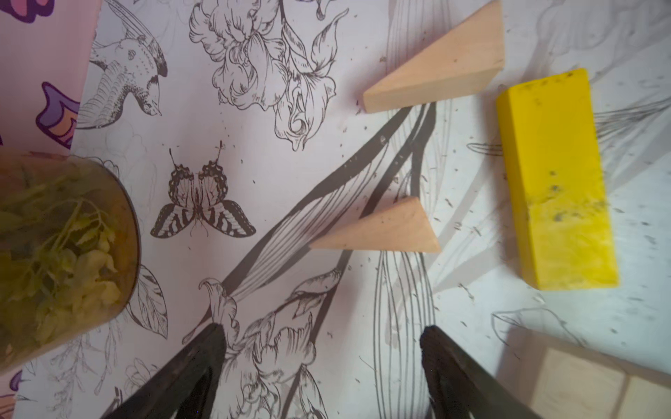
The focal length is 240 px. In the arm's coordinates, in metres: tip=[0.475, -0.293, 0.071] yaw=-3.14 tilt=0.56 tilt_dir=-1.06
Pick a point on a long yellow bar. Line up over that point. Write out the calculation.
Long yellow bar: at (546, 118)
Spot straight below the gripper: (350, 291)
Error right in the image ≈ 0.093 m
Error up in the image ≈ 0.087 m
Image right, in the arm's axes = (cos(yaw), sin(yaw)) = (cos(-3.14), sin(-3.14)) = (-1.000, -0.002)
Image up, in the arm's axes = (-sin(yaw), cos(yaw)) = (0.002, -1.000)
Move = error right × image right + error up × image up = 0.093 × (-1.000, -0.002) + 0.087 × (0.002, -1.000) = (-0.093, -0.087) m
Goal = tip + move = (0.475, -0.293) + (-0.093, -0.087) = (0.382, -0.380) m
Length of the move = √((-0.093)² + (-0.087)²) = 0.127 m
Already lined up (within 0.02 m)? 0.127 ≥ 0.02, so no
